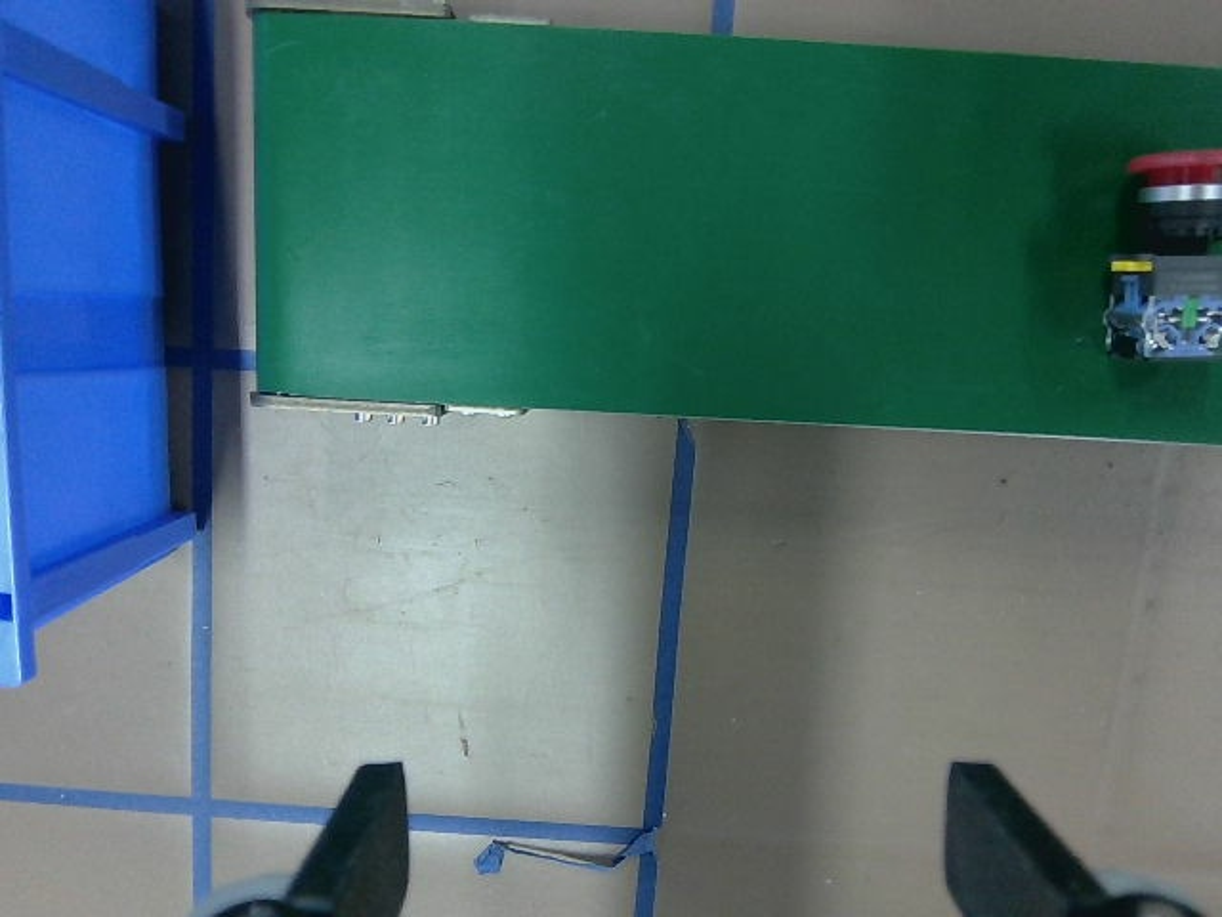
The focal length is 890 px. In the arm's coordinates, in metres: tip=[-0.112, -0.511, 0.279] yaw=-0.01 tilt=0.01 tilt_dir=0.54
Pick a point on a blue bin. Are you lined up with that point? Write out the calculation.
Blue bin: at (86, 516)
Where the gripper would land: (640, 514)
Gap right in the picture: about -0.231 m
Gap up in the picture: about 0.017 m
Picture right, in the arm's axes = (cos(yaw), sin(yaw)) = (cos(-0.01), sin(-0.01)) = (1.000, -0.010)
Picture up, in the arm's axes = (-sin(yaw), cos(yaw)) = (0.010, 1.000)
Move = gap right * picture right + gap up * picture up = -0.231 * (1.000, -0.010) + 0.017 * (0.010, 1.000) = (-0.231, 0.019) m
Goal = tip + move = (-0.112, -0.511) + (-0.231, 0.019) = (-0.343, -0.492) m
Distance to move = sqrt((-0.231)^2 + 0.019^2) = 0.232 m
Lined up (within 0.02 m)? 0.232 >= 0.02, so no
